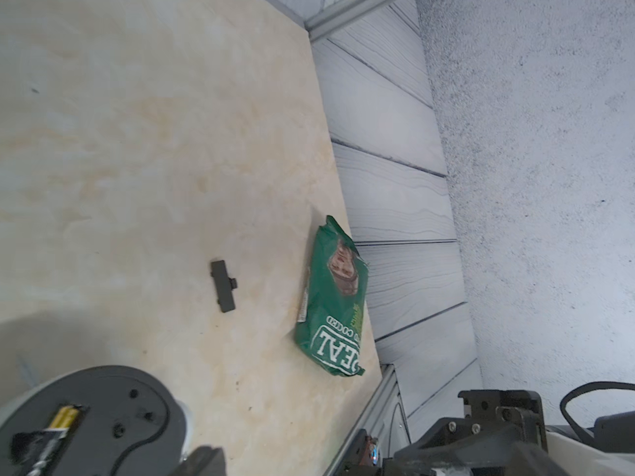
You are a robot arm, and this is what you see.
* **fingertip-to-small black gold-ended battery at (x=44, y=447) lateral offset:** left by 17.7 centimetres
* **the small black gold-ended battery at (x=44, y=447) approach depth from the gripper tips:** 6.1 centimetres
